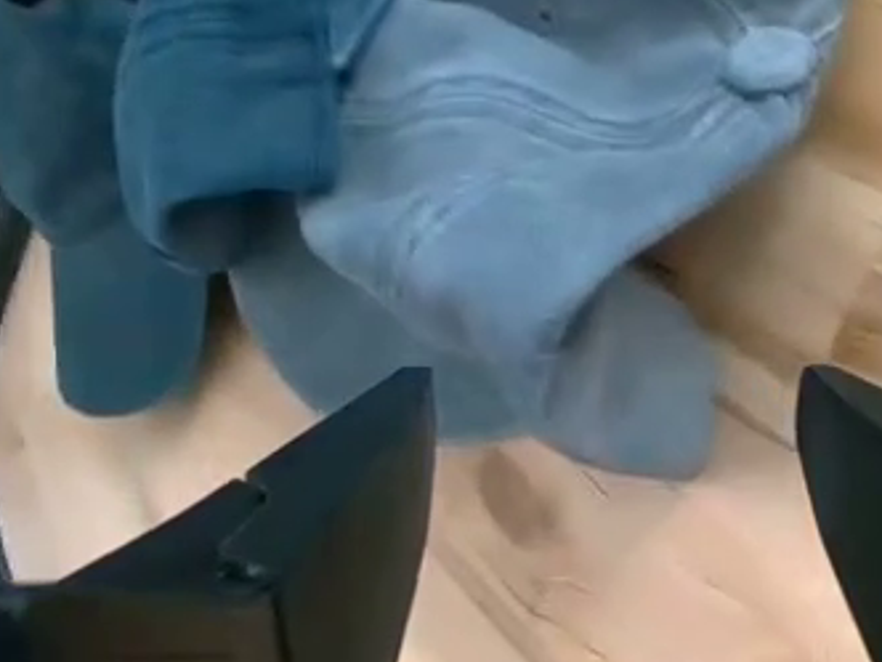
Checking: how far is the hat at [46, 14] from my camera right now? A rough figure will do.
26 centimeters.

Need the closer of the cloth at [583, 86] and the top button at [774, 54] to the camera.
The top button.

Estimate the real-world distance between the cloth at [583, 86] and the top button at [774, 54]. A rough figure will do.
4 centimeters.

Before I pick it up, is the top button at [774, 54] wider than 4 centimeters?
No.

